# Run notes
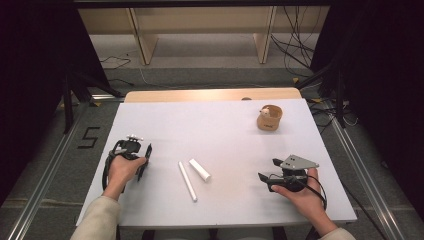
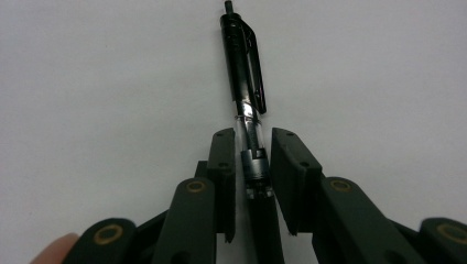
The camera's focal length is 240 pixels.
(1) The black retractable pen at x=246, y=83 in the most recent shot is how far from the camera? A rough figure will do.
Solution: 95mm or so.
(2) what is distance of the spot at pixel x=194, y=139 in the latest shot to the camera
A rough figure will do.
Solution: About 114mm from the camera.
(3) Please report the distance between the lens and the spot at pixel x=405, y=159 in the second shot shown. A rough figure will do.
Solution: I'd estimate 114mm.
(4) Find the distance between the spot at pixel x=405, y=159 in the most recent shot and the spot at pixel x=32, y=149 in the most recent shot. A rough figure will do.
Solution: About 177mm, straight-line.
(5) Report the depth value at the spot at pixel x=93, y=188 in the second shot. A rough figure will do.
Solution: Depth: 109mm.
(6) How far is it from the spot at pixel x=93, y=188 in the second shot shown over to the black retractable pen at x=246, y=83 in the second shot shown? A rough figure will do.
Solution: 84mm or so.
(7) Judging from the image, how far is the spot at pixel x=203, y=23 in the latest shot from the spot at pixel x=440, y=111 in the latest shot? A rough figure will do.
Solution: It comes to 128mm.
